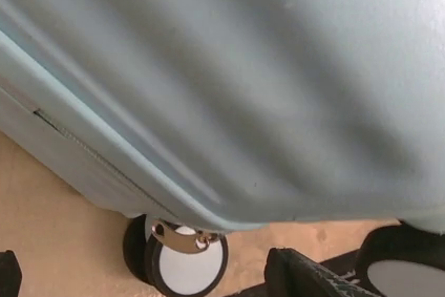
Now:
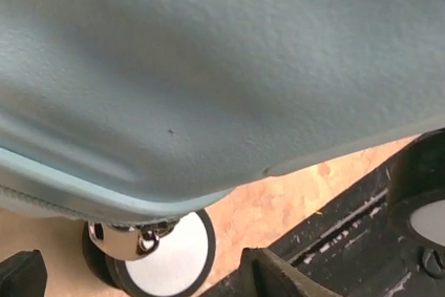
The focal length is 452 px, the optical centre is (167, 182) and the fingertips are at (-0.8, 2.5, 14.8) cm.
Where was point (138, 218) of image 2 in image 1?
[206, 226]
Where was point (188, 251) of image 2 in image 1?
[205, 267]
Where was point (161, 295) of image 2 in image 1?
[176, 292]
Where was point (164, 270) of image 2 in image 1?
[184, 274]
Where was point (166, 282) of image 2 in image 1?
[183, 284]
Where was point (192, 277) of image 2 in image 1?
[201, 287]
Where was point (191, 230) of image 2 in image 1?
[214, 251]
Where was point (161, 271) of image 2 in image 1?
[182, 274]
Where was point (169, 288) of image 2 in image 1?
[183, 289]
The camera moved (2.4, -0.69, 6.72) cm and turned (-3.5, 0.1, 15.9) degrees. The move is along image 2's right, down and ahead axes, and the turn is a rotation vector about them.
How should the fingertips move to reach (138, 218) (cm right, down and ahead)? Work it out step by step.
Same point in image 1: (206, 226)
Lens distortion: small
Without the rotation = (206, 226) rotated by (3.5, -0.1, -15.9) degrees = (212, 186)
Disparity in x = 212 - 138 = 74 px
Pixels from centre = 212 - 167 = 45 px
Depth = (focal length × move right - pixels from centre × move ahead) / disparity = (452 × 2.4 - 45 × 6.72) / 74 = (1084.8 - 302.4) / 74 = 782.4 / 74 = 10.6 cm
Right of the camera = (x - centre x) × depth / focal length = (138 - 167) × 10.6 / 452 = -0.7 cm
Down from the camera = (y - centre y) × depth / focal length = (218 - 182) × 10.6 / 452 = 0.8 cm
From the fingertips = (right, down, depth) - fingertips = (-0.7, 0.8, 10.6) - (-0.8, 2.5, 14.8) = (0.1, -1.7, -4.2) cm
If I closed now, would that point be between the fingertips? no
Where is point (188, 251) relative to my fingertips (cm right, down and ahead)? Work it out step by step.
Same point in image 1: (205, 267)
Lens distortion: small
Without the rotation = (205, 267) rotated by (3.5, -0.1, -15.9) degrees = (222, 226)
Disparity in x = 222 - 188 = 34 px
Pixels from centre = 222 - 167 = 55 px
Depth = (focal length × move right - pixels from centre × move ahead) / disparity = (452 × 2.4 - 55 × 6.72) / 34 = (1084.8 - 369.6) / 34 = 715.2 / 34 = 21.0 cm
Right of the camera = (x - centre x) × depth / focal length = (188 - 167) × 21.0 / 452 = 1.0 cm
Down from the camera = (y - centre y) × depth / focal length = (251 - 182) × 21.0 / 452 = 3.2 cm
From the fingertips = (right, down, depth) - fingertips = (1.0, 3.2, 21.0) - (-0.8, 2.5, 14.8) = (1.8, 0.7, 6.2) cm
If I closed now, would that point be between the fingertips? no
